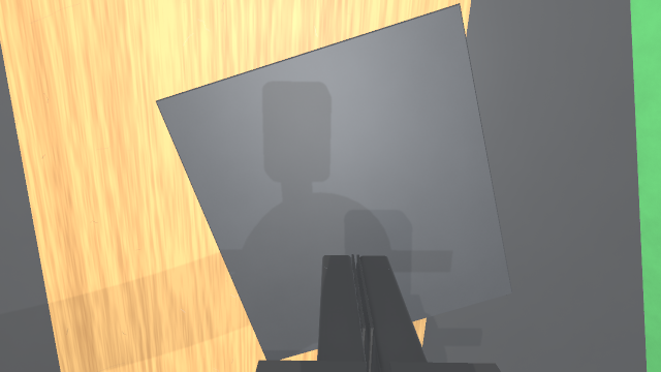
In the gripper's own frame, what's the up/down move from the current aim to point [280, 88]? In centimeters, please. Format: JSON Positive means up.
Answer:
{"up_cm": 7}
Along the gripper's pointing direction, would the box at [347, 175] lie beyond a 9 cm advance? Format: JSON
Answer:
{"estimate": false}
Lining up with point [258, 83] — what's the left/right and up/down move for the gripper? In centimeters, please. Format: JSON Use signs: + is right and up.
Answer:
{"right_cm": -4, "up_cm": 7}
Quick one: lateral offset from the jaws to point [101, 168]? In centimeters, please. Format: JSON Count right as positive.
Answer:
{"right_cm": -17}
